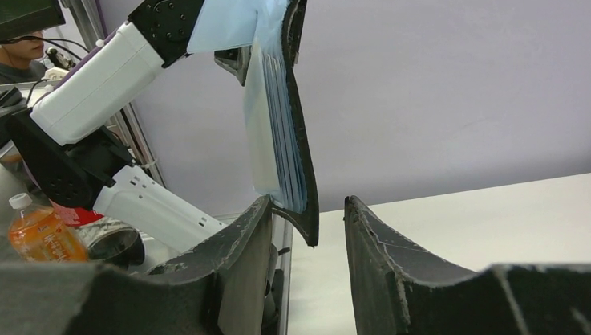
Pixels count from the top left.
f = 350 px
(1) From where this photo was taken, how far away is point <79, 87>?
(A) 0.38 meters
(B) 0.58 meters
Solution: A
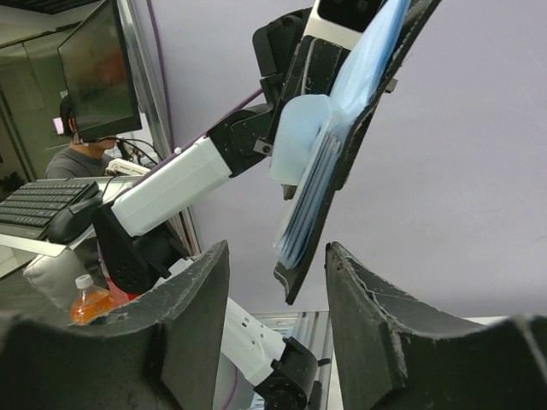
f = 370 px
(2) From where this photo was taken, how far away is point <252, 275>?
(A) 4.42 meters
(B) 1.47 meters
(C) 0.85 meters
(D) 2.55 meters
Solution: C
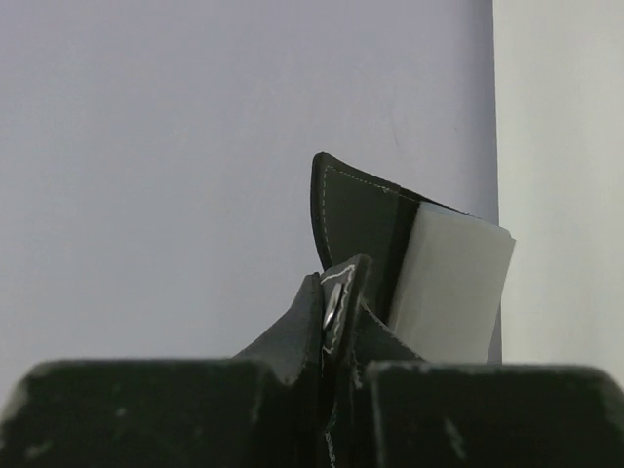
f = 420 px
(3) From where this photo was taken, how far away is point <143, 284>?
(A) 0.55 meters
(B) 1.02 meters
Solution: A
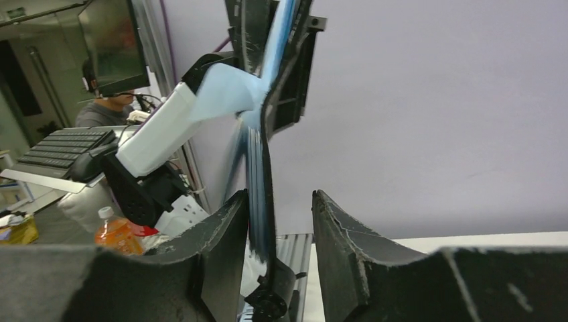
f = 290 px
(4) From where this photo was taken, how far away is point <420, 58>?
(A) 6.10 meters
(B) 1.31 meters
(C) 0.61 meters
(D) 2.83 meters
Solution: C
